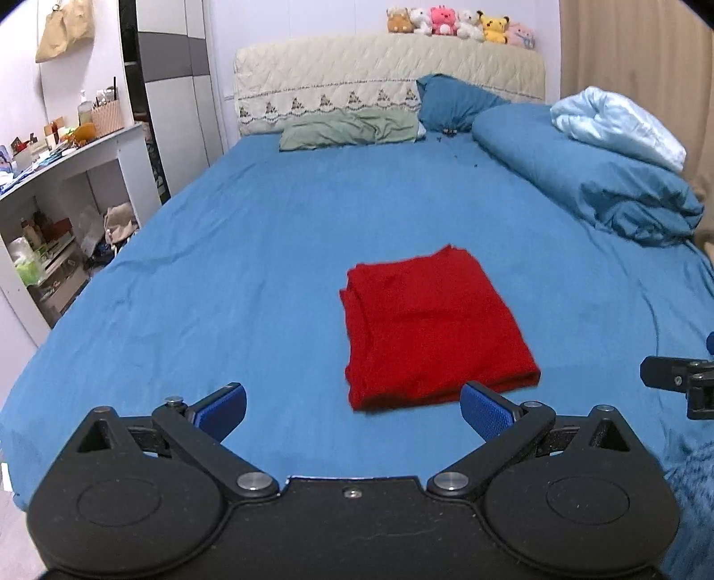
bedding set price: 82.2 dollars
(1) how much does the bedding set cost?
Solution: 82.2 dollars
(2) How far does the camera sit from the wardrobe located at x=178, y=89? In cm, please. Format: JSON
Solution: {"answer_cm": 112.4}
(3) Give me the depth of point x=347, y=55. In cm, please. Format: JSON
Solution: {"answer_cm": 129.0}
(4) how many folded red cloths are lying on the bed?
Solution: just one
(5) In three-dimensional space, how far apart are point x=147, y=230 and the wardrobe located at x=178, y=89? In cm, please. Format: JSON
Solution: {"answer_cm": 98.0}
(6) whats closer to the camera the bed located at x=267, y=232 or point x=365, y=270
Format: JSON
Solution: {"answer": "point x=365, y=270"}
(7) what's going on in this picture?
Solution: a robot gripper is facing a bed with a blue sheet and a folded red cloth on it, with stuffed toys along the top of the headboard and a cluttered white desk off to the left.
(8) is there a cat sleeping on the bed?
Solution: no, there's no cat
